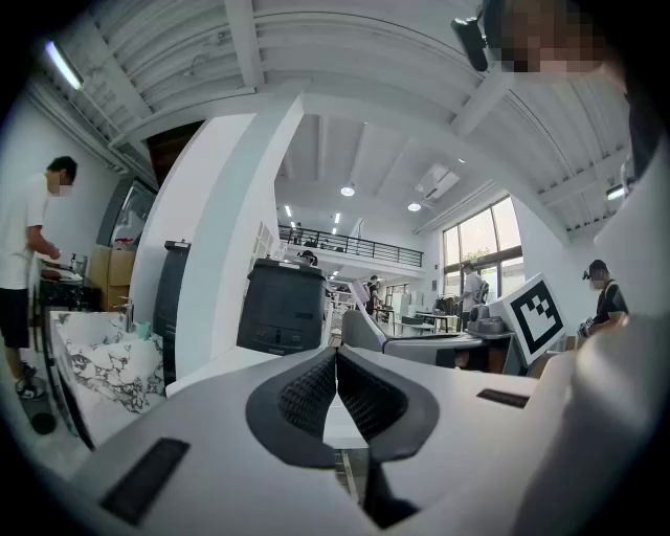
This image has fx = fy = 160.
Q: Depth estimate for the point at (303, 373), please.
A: 7.2 centimetres or so.
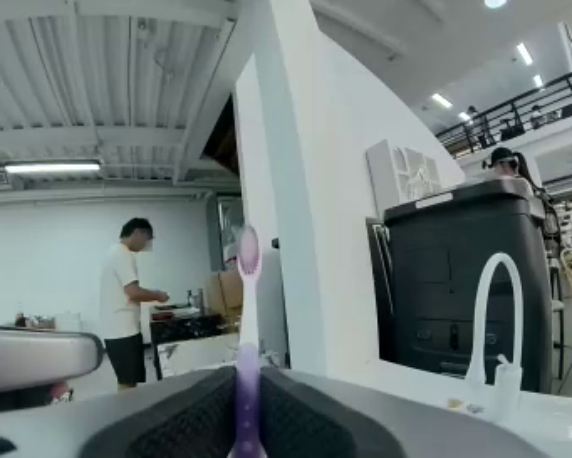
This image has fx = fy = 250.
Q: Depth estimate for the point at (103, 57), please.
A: 150.7 centimetres or so.
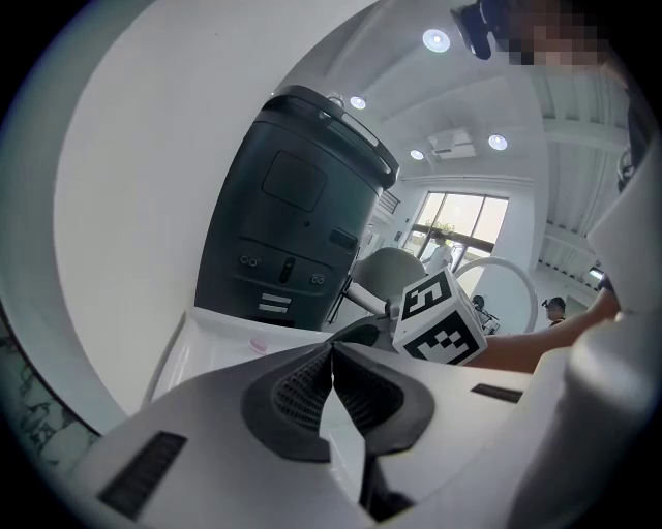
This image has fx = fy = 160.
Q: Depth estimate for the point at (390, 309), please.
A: 17.1 centimetres or so.
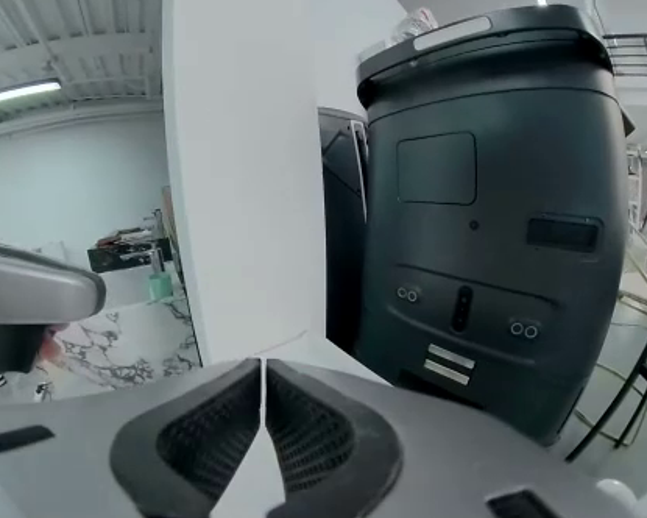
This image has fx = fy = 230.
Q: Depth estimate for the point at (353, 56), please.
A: 164.4 centimetres or so.
